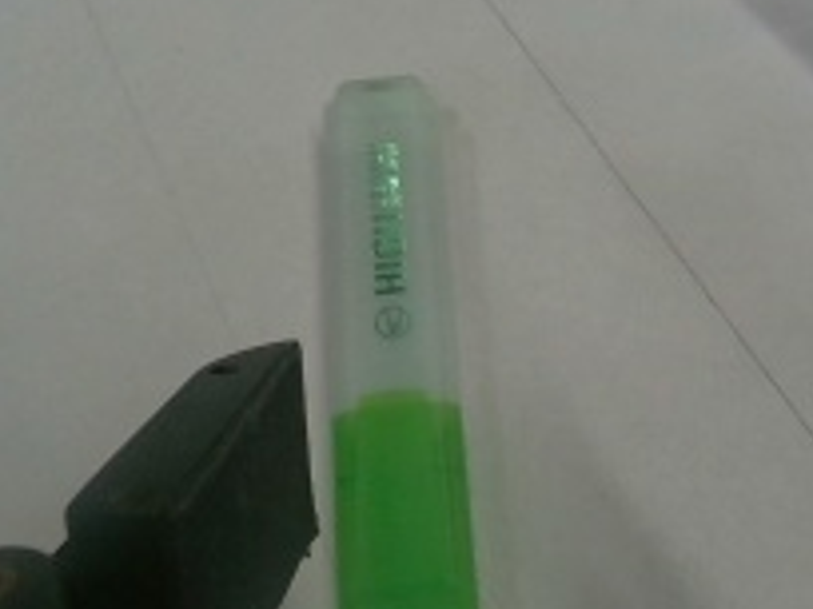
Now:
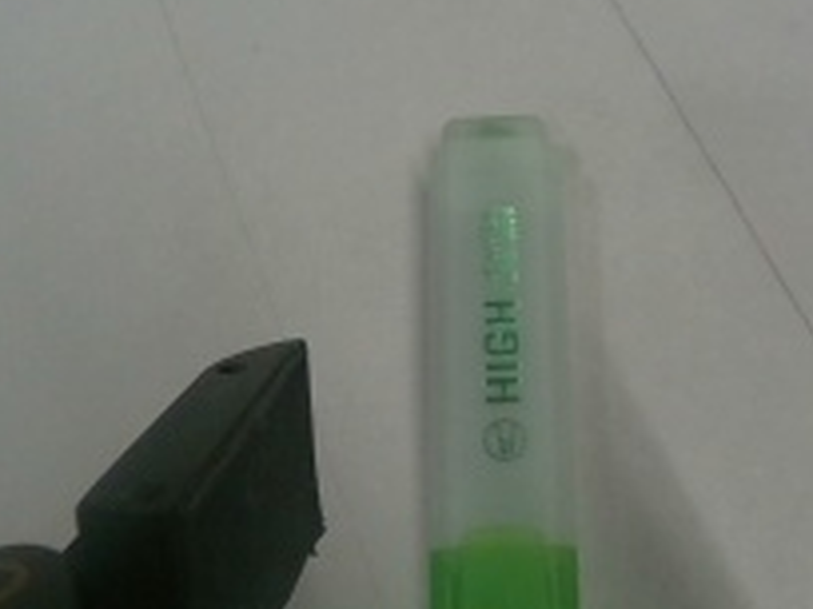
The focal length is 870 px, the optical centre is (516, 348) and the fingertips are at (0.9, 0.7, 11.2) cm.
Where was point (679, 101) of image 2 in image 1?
[540, 65]
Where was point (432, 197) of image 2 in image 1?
[327, 146]
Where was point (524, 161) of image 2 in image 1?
[404, 108]
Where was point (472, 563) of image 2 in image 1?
[366, 423]
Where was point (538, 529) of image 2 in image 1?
[422, 390]
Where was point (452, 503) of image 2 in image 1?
[348, 379]
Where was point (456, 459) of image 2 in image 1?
[351, 344]
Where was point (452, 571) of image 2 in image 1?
[349, 433]
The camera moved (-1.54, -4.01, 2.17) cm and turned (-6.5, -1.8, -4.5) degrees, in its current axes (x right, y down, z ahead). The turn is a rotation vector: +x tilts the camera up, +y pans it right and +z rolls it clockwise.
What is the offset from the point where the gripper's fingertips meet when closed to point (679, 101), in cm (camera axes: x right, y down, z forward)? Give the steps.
In image 1: (540, 65)
Lens distortion: small
Corrected for the turn = (540, 65) rotated by (6.5, 1.8, 4.5) degrees = (596, -45)
Parallax in y = -45 - 101 = -146 px
Pixels from centre = -45 - 348 = -393 px
Depth = (focal length * move down - pixels from centre * move ahead) / parallax = (870 * (-4.01) - (-393) * 2.17) / (-146) = (-3488.7 - (-852.81)) / (-146) = -2635.89 / (-146) = 18.1 cm
Right of the camera = (x - centre x) * depth / focal length = (679 - 516) * 18.1 / 870 = 3.4 cm
Down from the camera = (y - centre y) * depth / focal length = (101 - 348) * 18.1 / 870 = -5.1 cm
Offset = (right, down, depth) - fingertips = (3.4, -5.1, 18.1) - (0.9, 0.7, 11.2) = (2.5, -5.8, 6.9) cm
Between the fingers? no
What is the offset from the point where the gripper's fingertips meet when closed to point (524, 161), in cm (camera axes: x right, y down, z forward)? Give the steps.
In image 1: (404, 108)
Lens distortion: small
Corrected for the turn = (404, 108) rotated by (6.5, 1.8, 4.5) degrees = (452, -8)
Parallax in y = -8 - 161 = -169 px
Pixels from centre = -8 - 348 = -356 px
Depth = (focal length * move down - pixels from centre * move ahead) / parallax = (870 * (-4.01) - (-356) * 2.17) / (-169) = (-3488.7 - (-772.52)) / (-169) = -2716.18 / (-169) = 16.1 cm
Right of the camera = (x - centre x) * depth / focal length = (524 - 516) * 16.1 / 870 = 0.1 cm
Down from the camera = (y - centre y) * depth / focal length = (161 - 348) * 16.1 / 870 = -3.5 cm
Offset = (right, down, depth) - fingertips = (0.1, -3.5, 16.1) - (0.9, 0.7, 11.2) = (-0.8, -4.2, 4.9) cm
Between the fingers? no
